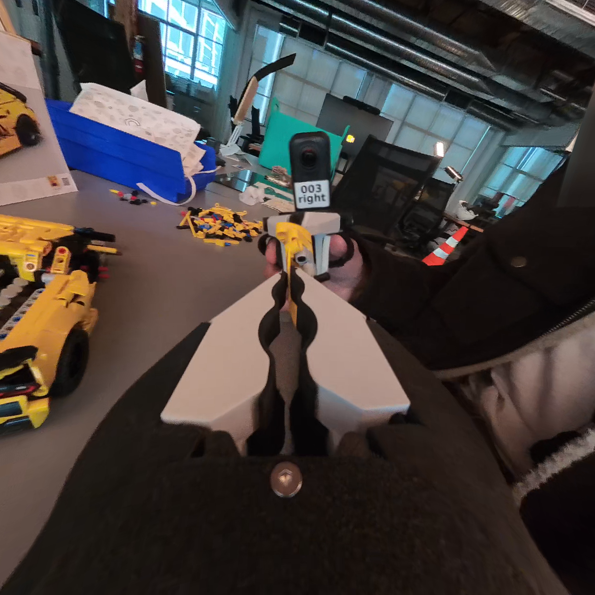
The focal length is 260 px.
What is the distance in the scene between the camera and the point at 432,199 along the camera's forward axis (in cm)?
345.2

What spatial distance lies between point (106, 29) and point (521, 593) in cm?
183.8

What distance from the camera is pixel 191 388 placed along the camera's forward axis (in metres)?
0.071

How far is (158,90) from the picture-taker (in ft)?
11.000

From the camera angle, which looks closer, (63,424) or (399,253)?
(63,424)

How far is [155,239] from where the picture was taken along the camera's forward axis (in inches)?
15.70

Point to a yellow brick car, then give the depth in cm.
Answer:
[30, 308], 16.6 cm

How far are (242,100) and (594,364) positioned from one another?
63.05 inches

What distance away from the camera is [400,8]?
151.39 inches

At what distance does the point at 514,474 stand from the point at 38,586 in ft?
1.308

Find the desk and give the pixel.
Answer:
(169,288)

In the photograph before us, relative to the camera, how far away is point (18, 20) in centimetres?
300.4

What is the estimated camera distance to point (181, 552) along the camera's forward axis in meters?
0.041

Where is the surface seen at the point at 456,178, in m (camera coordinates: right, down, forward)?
(2.670, -2.008, 4.470)

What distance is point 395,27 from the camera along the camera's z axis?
3996mm

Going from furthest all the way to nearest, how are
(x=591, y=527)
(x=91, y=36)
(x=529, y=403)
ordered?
(x=91, y=36) > (x=529, y=403) > (x=591, y=527)

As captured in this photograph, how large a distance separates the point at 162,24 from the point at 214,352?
745.3cm

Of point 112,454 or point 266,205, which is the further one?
point 266,205

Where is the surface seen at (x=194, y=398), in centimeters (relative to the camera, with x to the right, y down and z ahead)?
(-2.7, 2.6, 6.8)
